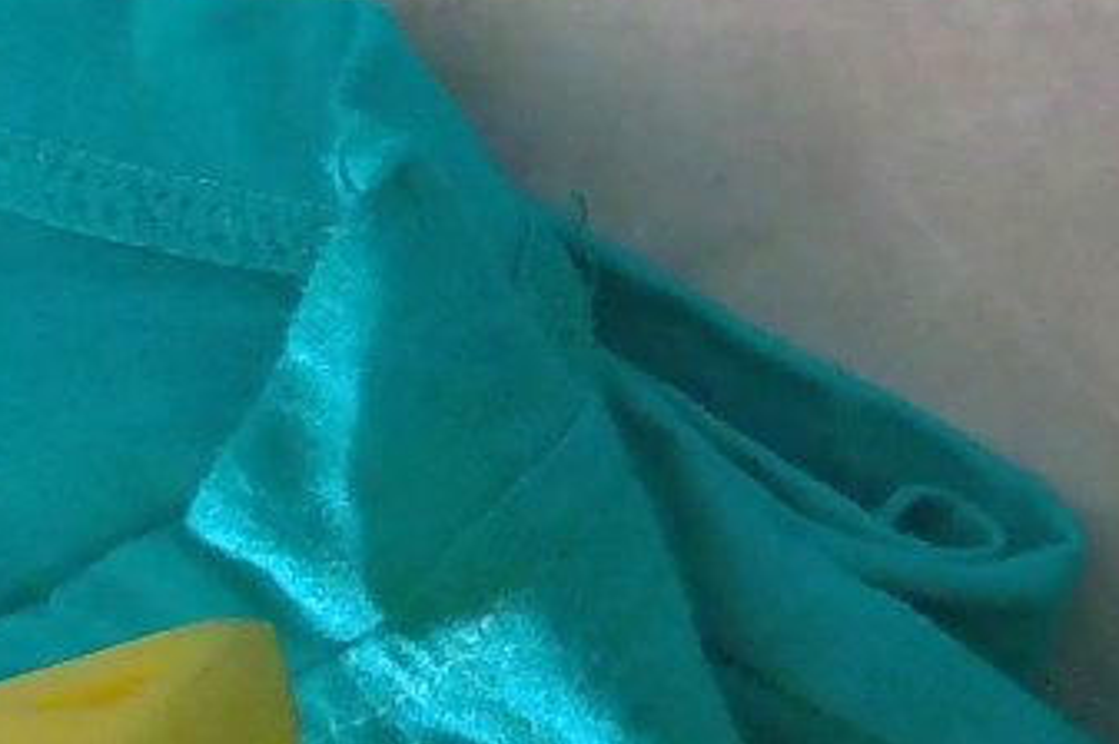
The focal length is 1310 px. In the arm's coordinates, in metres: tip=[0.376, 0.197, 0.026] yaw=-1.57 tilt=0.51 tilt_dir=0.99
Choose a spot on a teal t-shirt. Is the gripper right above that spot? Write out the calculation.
Teal t-shirt: at (662, 622)
Where the gripper would land: (759, 685)
Error right in the picture ~ -0.003 m
Error up in the picture ~ 0.009 m
Picture right, in the arm's axes = (cos(yaw), sin(yaw)) = (cos(-1.57), sin(-1.57)) = (0.001, -1.000)
Picture up, in the arm's axes = (-sin(yaw), cos(yaw)) = (1.000, 0.001)
Move = error right * picture right + error up * picture up = -0.003 * (0.001, -1.000) + 0.009 * (1.000, 0.001) = (0.009, 0.003) m
Goal = tip + move = (0.376, 0.197) + (0.009, 0.003) = (0.385, 0.200) m
Length of the move = sqrt(0.009**2 + 0.003**2) = 0.009 m
Lined up (within 0.02 m)? 0.009 < 0.02, so yes
